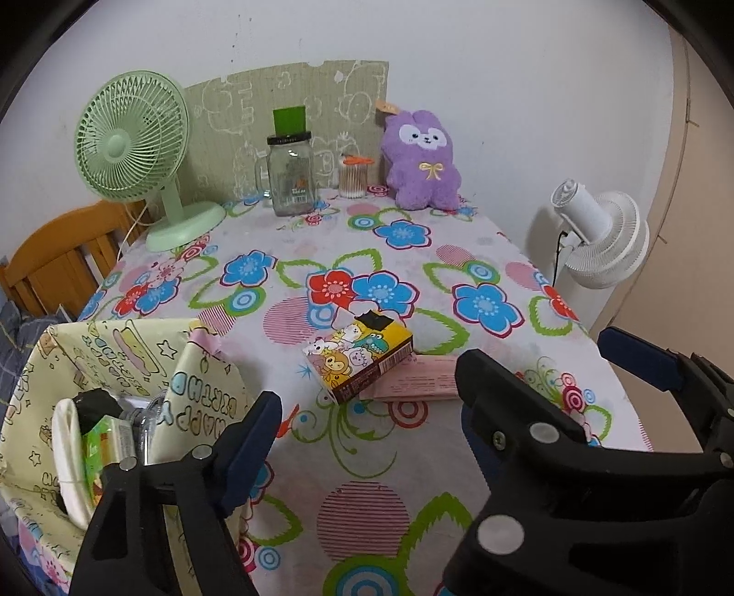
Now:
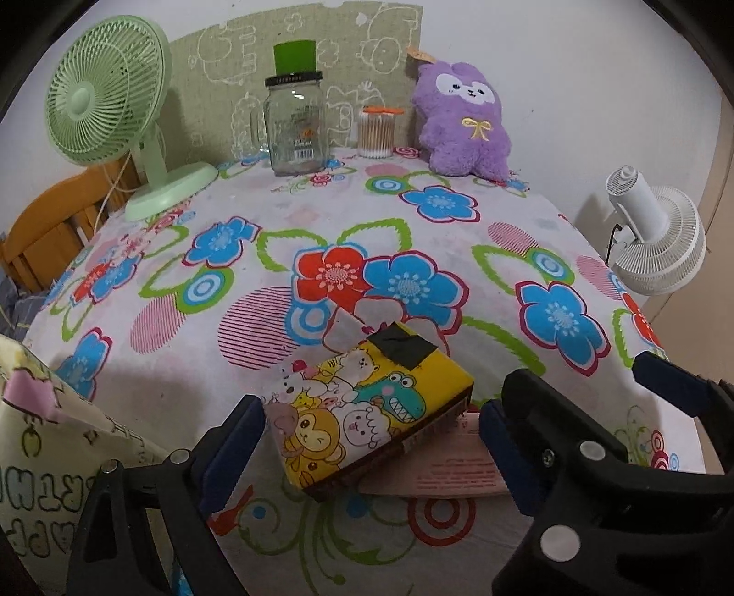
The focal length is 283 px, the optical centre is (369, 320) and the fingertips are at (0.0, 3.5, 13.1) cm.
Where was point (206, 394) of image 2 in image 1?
[261, 362]
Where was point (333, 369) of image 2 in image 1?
[340, 335]
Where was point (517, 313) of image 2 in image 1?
[452, 304]
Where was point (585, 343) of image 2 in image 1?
[502, 319]
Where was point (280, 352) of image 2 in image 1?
[306, 333]
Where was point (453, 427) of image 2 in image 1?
[407, 360]
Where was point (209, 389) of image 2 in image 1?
[263, 359]
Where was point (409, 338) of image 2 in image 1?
[379, 317]
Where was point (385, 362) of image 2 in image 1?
[367, 329]
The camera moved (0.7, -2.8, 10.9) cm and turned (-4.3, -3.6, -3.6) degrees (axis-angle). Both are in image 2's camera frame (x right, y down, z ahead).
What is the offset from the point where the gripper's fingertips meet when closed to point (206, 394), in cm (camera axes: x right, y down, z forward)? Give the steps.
Same point in image 1: (261, 362)
Lens distortion: too large to triangulate
Estimated depth ~ 12.9 cm
Right of the camera ~ -8.7 cm
Down from the camera ~ 3.9 cm
Offset = (right, down, depth) - fingertips = (-8.7, 3.9, 12.9) - (0.0, 3.5, 13.1) = (-8.7, 0.4, -0.2) cm
Between the fingers? no
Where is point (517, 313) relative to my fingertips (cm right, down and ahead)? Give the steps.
Same point in image 1: (452, 304)
Lens distortion: too large to triangulate
Estimated depth ~ 16.7 cm
Right of the camera ~ 9.7 cm
Down from the camera ~ -0.5 cm
Offset = (right, down, depth) - fingertips = (9.7, -0.5, 16.7) - (0.0, 3.5, 13.1) = (9.7, -4.0, 3.6) cm
Between the fingers? no
